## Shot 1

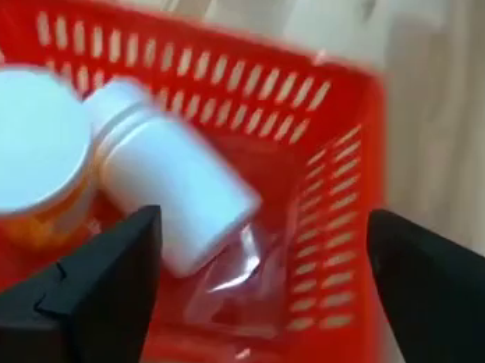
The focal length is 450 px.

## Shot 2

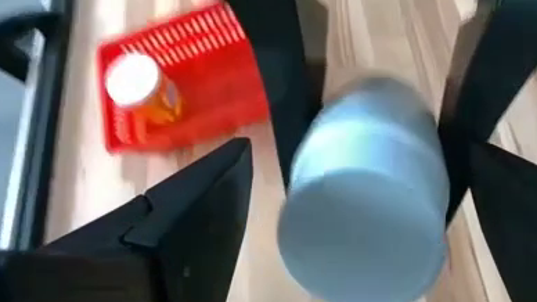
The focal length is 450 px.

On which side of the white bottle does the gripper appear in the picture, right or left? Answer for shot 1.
right

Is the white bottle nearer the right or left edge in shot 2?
right

